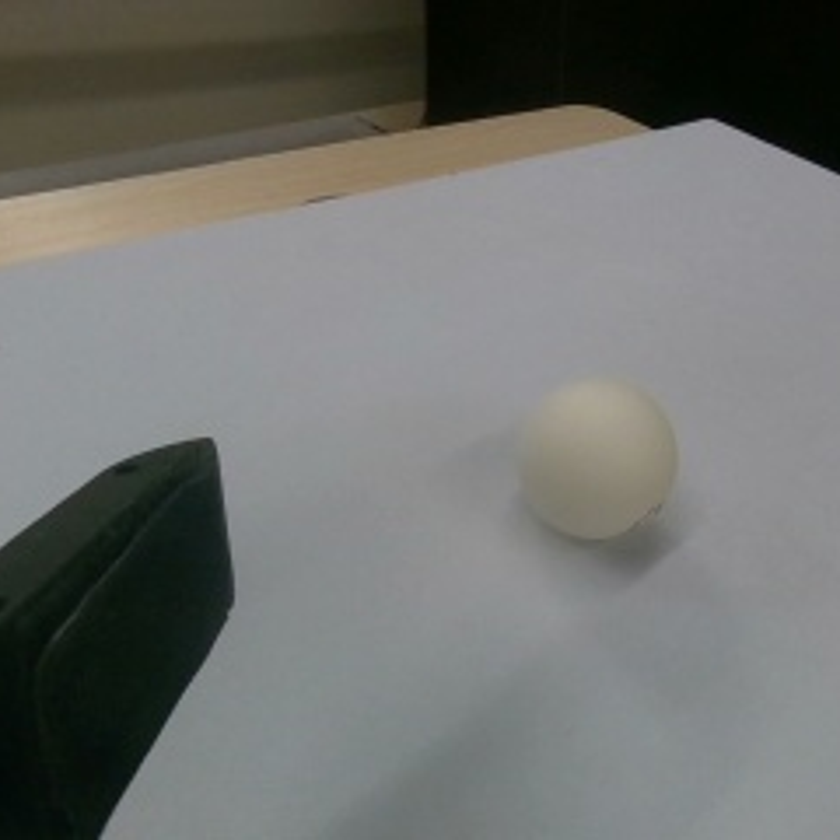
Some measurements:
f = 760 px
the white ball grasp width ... 37 mm.
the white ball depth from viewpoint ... 173 mm.
